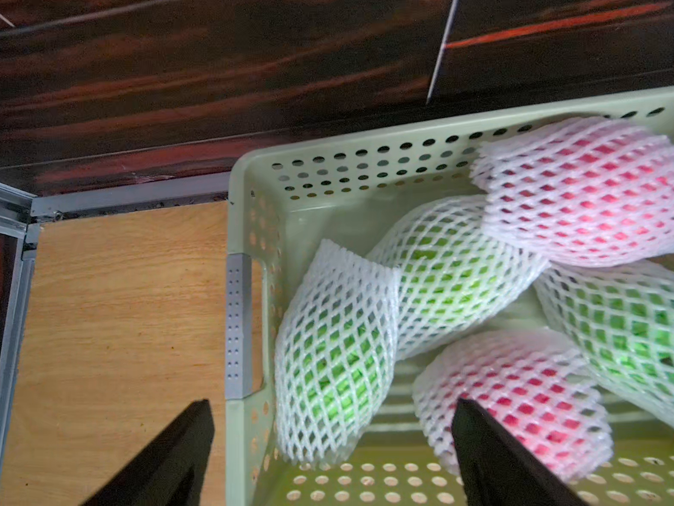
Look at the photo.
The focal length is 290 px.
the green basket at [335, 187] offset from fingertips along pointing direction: 160 millimetres
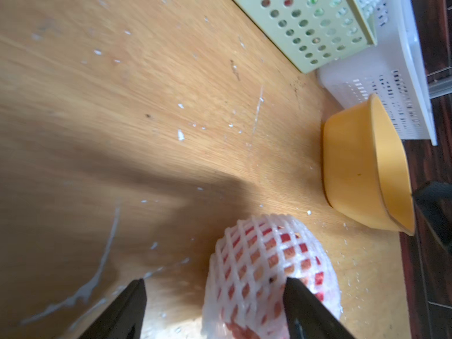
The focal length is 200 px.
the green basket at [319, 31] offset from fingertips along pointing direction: 184 millimetres
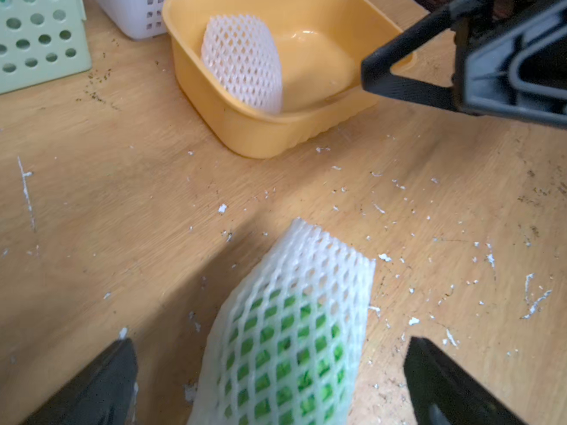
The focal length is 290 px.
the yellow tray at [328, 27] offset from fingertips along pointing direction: 355 millimetres
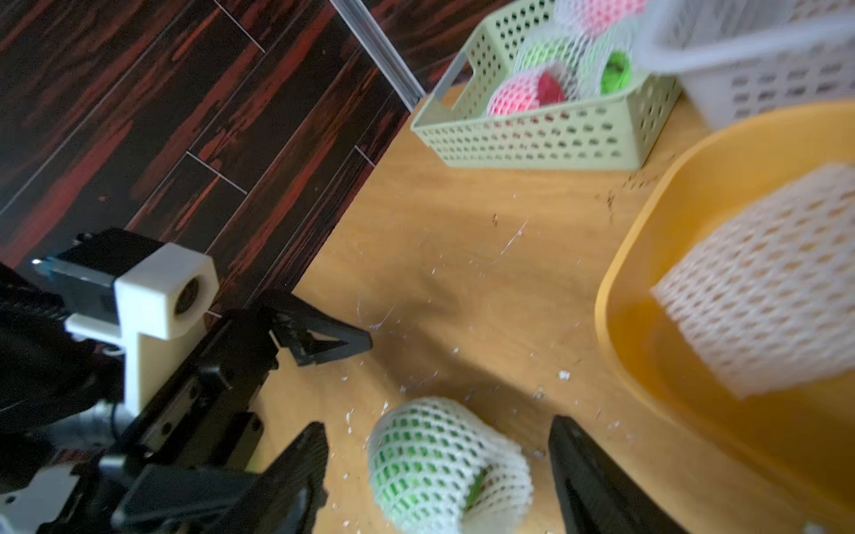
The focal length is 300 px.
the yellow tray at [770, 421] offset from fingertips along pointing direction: 40 millimetres
